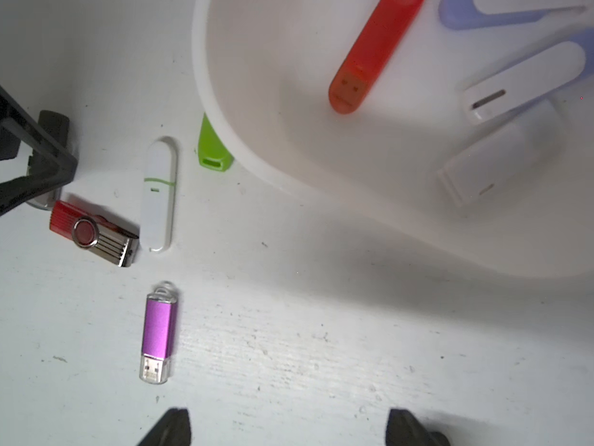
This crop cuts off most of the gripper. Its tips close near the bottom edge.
- tool-frame up/down offset to the red swivel drive @ column 395, row 12: Up 111 mm
- the purple metal drive @ column 162, row 299 sideways correction: Left 68 mm
- the red swivel drive @ column 395, row 12 left/right from fingers: Right 53 mm
